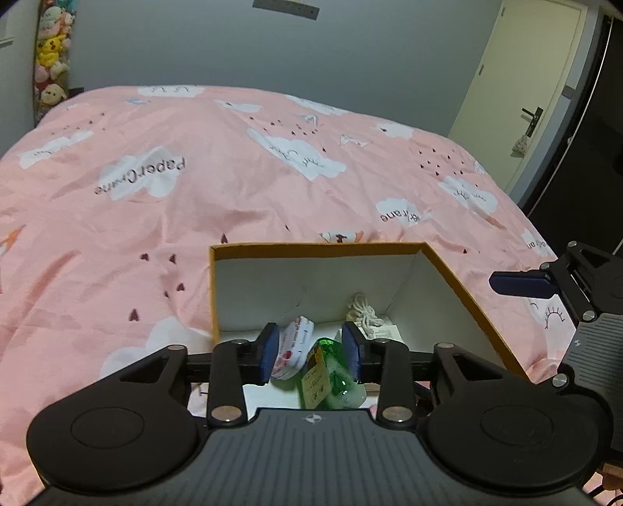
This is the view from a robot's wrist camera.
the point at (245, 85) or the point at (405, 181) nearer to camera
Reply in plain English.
The point at (405, 181), by the look of it.
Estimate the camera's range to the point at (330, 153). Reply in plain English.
0.70 m, roughly.
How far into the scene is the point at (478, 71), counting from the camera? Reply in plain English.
1.82 m, roughly.
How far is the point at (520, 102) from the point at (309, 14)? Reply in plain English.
About 1.64 m, straight-line.
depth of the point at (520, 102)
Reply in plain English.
I'd estimate 1.53 m.
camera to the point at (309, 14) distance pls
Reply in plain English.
About 1.37 m.
